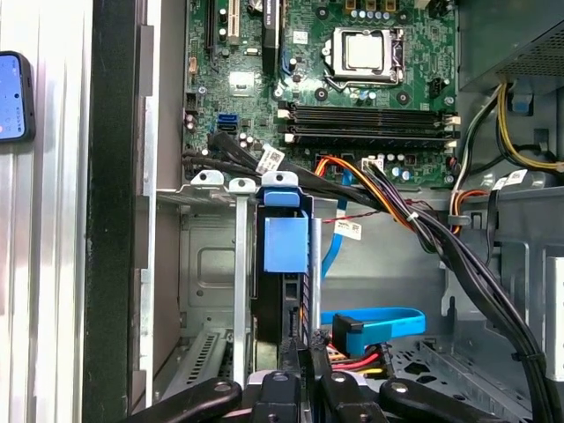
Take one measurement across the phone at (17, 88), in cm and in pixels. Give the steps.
Physical span ≈ 7.6 cm
Edges: (17, 53), (17, 140)
Span in pixels = 140 - 53 = 87 px
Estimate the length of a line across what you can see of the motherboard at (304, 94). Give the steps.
Physical span ≈ 24.2 cm
Edges: (185, 94), (455, 94)
Span in pixels = 455 - 185 = 270 px
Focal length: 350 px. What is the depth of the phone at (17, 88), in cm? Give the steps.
Distance = focal length * physical span / span in pixels = 350 * 7.6 / 87 = 30.6 cm
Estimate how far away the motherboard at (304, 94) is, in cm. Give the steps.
Distance = focal length * physical span / span in pixels = 350 * 24.2 / 270 = 31.4 cm
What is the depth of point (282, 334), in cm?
17.1
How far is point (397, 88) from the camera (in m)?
0.314
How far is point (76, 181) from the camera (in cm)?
31.4
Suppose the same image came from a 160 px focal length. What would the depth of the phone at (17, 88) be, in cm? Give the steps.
Distance = focal length * physical span / span in pixels = 160 * 7.6 / 87 = 14.0 cm
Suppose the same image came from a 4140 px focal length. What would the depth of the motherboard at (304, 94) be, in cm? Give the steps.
Distance = focal length * physical span / span in pixels = 4140 * 24.2 / 270 = 371.1 cm
